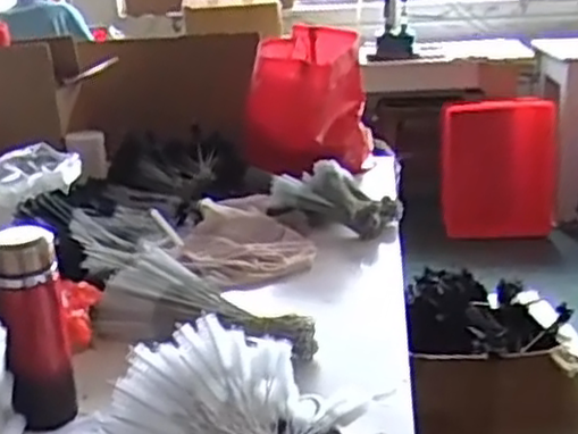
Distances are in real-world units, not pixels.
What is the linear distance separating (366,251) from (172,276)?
1.130ft

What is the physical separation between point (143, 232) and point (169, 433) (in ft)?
2.297

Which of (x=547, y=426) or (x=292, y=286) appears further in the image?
(x=547, y=426)

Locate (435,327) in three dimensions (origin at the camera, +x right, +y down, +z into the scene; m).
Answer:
(0.271, 0.205, 1.533)

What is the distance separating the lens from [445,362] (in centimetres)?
142.7

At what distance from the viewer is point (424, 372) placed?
1.421 m

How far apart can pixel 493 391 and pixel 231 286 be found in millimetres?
535

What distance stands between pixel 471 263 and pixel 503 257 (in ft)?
0.469

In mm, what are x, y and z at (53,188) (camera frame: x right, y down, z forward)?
(-370, -46, 1280)

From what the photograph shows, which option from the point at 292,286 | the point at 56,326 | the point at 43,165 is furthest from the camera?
the point at 43,165

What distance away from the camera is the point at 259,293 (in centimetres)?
117.8

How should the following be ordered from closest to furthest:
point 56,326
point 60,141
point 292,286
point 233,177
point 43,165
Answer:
point 56,326
point 292,286
point 43,165
point 233,177
point 60,141

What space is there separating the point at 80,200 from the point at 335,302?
1.645 feet

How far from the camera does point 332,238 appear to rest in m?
1.357

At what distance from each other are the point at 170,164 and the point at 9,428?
89.6 centimetres

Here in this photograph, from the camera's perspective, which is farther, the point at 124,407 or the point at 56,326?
the point at 56,326

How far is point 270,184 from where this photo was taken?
145.2 cm

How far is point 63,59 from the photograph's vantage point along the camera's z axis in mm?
1675

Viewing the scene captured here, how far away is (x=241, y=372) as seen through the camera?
772mm

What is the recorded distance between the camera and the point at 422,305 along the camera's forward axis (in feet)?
5.182

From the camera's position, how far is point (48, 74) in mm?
1645

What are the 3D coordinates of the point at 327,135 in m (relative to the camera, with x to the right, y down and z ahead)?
(0.076, -0.160, 1.625)

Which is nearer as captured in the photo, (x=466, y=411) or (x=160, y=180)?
(x=466, y=411)
